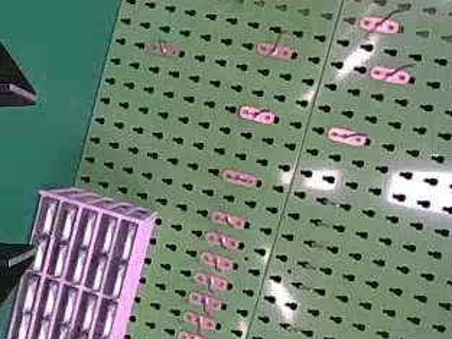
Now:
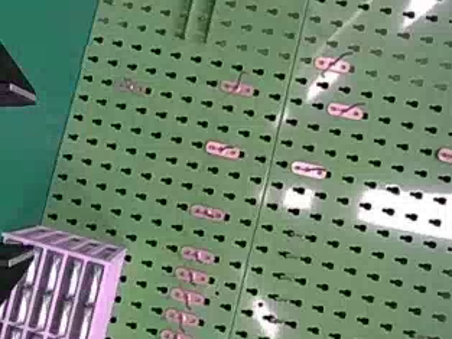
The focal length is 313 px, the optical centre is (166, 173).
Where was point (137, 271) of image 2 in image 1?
[167, 235]
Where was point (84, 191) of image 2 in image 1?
[116, 154]
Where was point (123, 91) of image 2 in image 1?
[156, 54]
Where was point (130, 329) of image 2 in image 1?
[159, 290]
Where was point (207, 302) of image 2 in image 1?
[235, 267]
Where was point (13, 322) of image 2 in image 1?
[51, 275]
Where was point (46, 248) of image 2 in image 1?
[82, 206]
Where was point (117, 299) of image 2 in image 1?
[147, 261]
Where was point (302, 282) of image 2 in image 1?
[334, 250]
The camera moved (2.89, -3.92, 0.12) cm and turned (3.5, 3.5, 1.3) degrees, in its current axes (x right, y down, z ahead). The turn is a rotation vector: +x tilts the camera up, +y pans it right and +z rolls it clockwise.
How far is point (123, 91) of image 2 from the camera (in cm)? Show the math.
Match in image 1: (156, 54)
Lens distortion: small
With the camera's turn undone = (156, 54) rotated by (-3.5, -3.5, -1.3) degrees = (135, 75)
Parallax in y = 75 - 91 = -16 px
Pixels from centre = 75 - 173 = -98 px
Depth = (focal length * move down - pixels from centre * move ahead) / parallax = (313 * (-3.92) - (-98) * 0.12) / (-16) = (-1226.96 - (-11.76)) / (-16) = -1215.2 / (-16) = 76.0 cm
